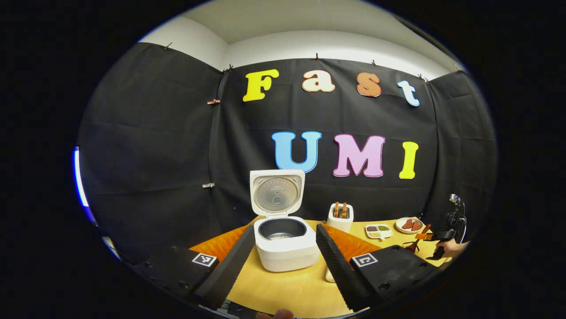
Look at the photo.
Tell me whether the white rice cooker @ (286, 253) is closer to the camera than pixel (346, 188). -> Yes
Tell me whether pixel (350, 215) is closer to the camera than pixel (288, 157). -> Yes
Compute the norm of the vector from the white rice cooker @ (286, 253) to pixel (319, 82). -> 109.0 centimeters
Determine whether pixel (319, 82) is positioned at a distance of less than 200 centimeters from the camera. -> Yes
Find the distance between pixel (320, 182) and the camera. -> 88.0 centimeters
What depth would a depth sensor at the camera report for pixel (292, 169)? -> 92.5 centimeters
What distance separates pixel (384, 199) from the camera? -> 74.0 centimeters
Find the distance between pixel (292, 169) and pixel (320, 182). -> 20.7 centimeters
